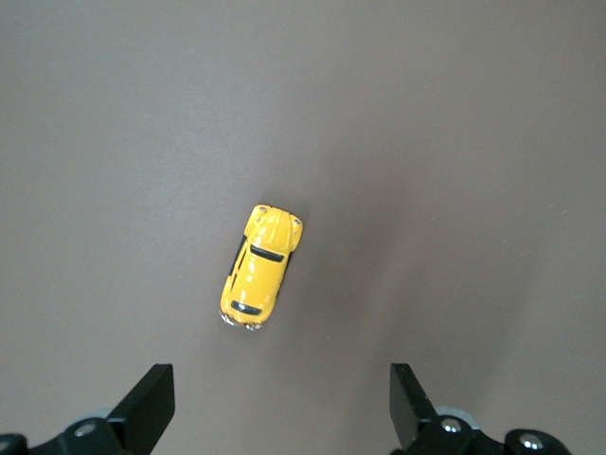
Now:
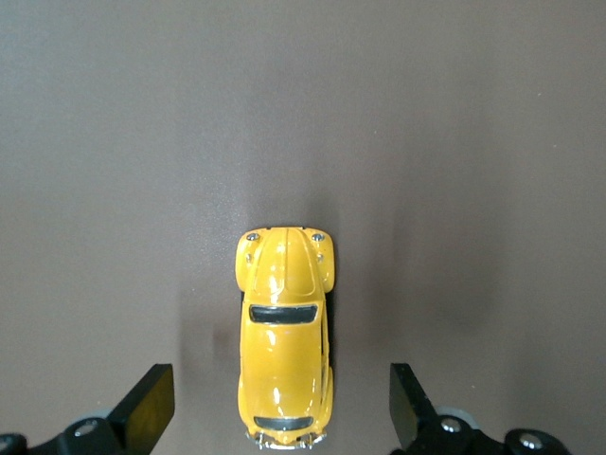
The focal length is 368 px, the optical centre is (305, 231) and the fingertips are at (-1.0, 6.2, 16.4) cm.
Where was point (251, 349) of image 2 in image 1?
[242, 265]
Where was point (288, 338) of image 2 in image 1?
[263, 266]
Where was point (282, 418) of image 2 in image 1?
[245, 304]
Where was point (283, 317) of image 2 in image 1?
[265, 255]
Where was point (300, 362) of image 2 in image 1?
[265, 282]
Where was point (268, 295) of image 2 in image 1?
[261, 241]
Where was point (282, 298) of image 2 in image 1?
[268, 245]
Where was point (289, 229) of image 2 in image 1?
[282, 212]
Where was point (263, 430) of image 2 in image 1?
[231, 310]
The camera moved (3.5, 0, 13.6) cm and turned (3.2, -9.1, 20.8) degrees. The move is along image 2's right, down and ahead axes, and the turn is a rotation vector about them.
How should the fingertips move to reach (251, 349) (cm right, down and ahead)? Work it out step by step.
In image 1: (242, 265)
Lens distortion: small
Corrected for the turn = (242, 265) rotated by (-3.2, 9.1, -20.8) degrees = (319, 295)
Shift in x = 319 - 251 = 68 px
Pixels from centre = 319 - 305 = 14 px
Depth = (focal length * move right - pixels from centre * move ahead) / shift = (368 * 3.5 - 14 * 13.6) / 68 = (1288 - 190.4) / 68 = 1097.6 / 68 = 16.1 cm
Right of the camera = (x - centre x) * depth / focal length = (251 - 305) * 16.1 / 368 = -2.4 cm
Down from the camera = (y - centre y) * depth / focal length = (349 - 231) * 16.1 / 368 = 5.2 cm
Offset = (right, down, depth) - fingertips = (-2.4, 5.2, 16.1) - (-1.0, 6.2, 16.4) = (-1.4, -1.0, -0.3) cm
Between the fingers? maybe
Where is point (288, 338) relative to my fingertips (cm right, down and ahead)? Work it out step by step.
In image 1: (263, 266)
Lens distortion: small
Corrected for the turn = (263, 266) rotated by (-3.2, 9.1, -20.8) degrees = (339, 289)
Shift in x = 339 - 288 = 51 px
Pixels from centre = 339 - 305 = 34 px
Depth = (focal length * move right - pixels from centre * move ahead) / shift = (368 * 3.5 - 34 * 13.6) / 51 = (1288 - 462.4) / 51 = 825.6 / 51 = 16.2 cm
Right of the camera = (x - centre x) * depth / focal length = (288 - 305) * 16.2 / 368 = -0.7 cm
Down from the camera = (y - centre y) * depth / focal length = (338 - 231) * 16.2 / 368 = 4.7 cm
Offset = (right, down, depth) - fingertips = (-0.7, 4.7, 16.2) - (-1.0, 6.2, 16.4) = (0.3, -1.5, -0.2) cm
Between the fingers? maybe
